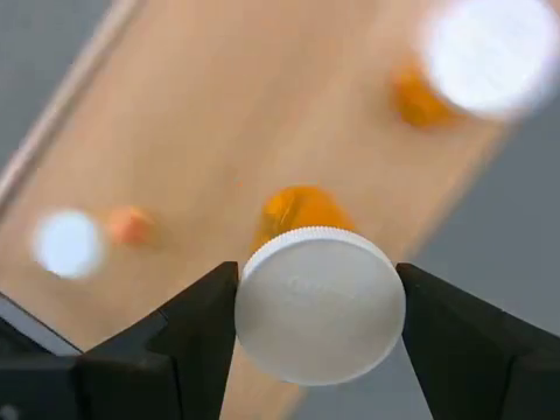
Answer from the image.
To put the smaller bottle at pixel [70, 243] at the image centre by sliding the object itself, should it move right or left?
Right
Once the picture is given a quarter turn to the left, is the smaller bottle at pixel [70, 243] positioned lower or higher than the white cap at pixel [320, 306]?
Lower
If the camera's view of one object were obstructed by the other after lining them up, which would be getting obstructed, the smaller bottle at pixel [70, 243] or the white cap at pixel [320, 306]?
The smaller bottle
